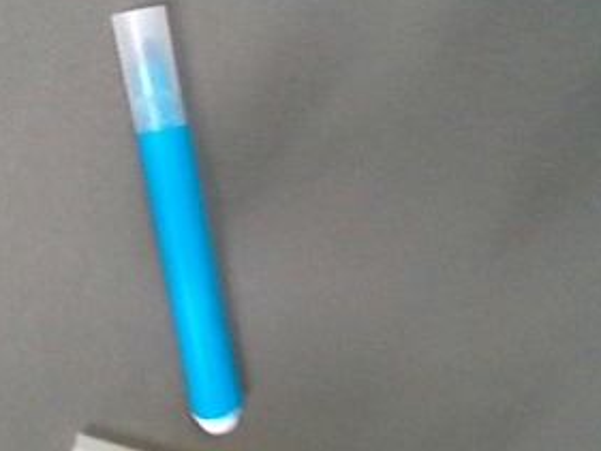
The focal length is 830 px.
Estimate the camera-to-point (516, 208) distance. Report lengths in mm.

About 274 millimeters.

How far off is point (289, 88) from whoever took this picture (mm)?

About 253 millimeters.

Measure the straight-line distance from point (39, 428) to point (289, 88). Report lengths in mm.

About 136 millimeters.

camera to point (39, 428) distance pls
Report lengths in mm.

About 263 millimeters.

